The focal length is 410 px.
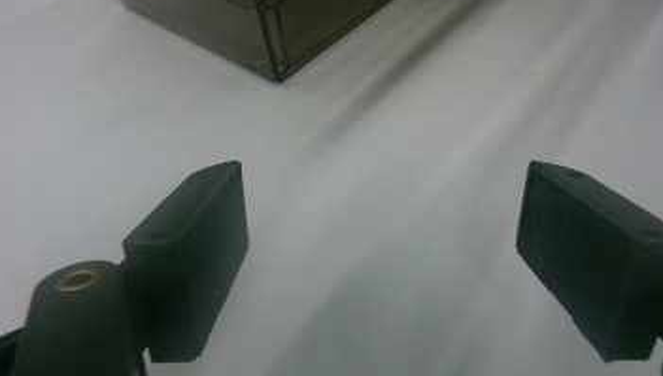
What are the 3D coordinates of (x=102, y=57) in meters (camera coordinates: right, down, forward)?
(-0.118, -0.068, 0.221)

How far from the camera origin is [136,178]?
163 millimetres

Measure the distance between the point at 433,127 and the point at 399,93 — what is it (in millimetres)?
25

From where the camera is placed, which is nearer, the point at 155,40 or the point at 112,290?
the point at 112,290

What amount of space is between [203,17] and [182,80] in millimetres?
30

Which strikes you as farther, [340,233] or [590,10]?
[590,10]

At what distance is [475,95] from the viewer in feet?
0.571

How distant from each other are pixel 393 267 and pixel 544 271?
0.049 meters

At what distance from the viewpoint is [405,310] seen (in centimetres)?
11.8

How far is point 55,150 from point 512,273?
185 mm

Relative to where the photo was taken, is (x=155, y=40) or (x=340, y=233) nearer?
(x=340, y=233)

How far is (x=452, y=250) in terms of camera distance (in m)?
0.129

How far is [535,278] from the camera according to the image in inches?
4.70

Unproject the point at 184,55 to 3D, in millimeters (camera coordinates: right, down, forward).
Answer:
(-75, -67, 214)

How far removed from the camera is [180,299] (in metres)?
0.072

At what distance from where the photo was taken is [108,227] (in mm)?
150

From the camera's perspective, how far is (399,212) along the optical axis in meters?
0.140

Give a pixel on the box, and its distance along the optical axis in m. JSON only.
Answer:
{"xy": [267, 27], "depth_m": 0.170}
